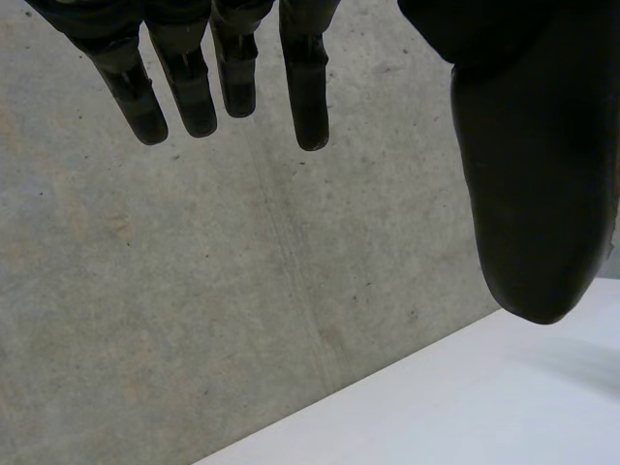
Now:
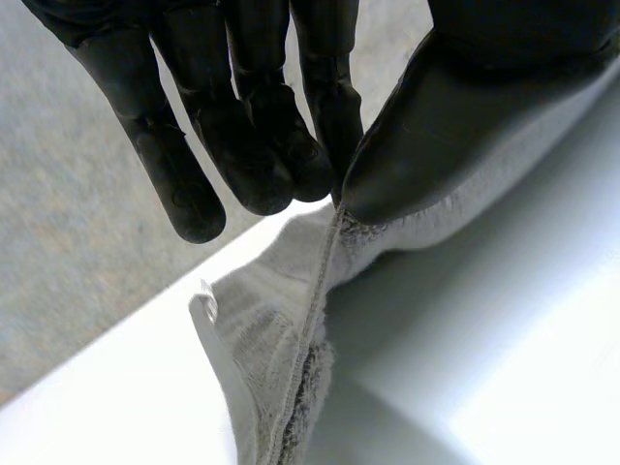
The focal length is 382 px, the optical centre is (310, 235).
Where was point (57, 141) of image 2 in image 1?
[165, 309]
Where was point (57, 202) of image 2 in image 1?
[148, 359]
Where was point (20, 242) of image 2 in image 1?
[108, 389]
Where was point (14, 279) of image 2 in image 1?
[92, 420]
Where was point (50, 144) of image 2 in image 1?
[159, 311]
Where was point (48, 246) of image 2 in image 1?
[128, 396]
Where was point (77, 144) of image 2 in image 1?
[178, 313]
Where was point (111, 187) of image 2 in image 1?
[194, 353]
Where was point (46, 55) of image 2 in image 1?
[179, 242]
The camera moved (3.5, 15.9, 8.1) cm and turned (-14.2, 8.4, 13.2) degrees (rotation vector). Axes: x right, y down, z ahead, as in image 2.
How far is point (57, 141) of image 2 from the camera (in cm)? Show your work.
In image 1: (165, 309)
Lens distortion: small
With the camera's turn undone = (165, 309) rotated by (14.2, -8.4, -13.2) degrees = (113, 255)
Parallax in y = 255 - 141 = 114 px
Pixels from centre = 255 - 235 = 20 px
Depth = (focal length × move down - pixels from centre × move ahead) / parallax = (382 × 15.9 - 20 × 8.1) / 114 = (6073.8 - 162) / 114 = 5911.8 / 114 = 51.9 cm
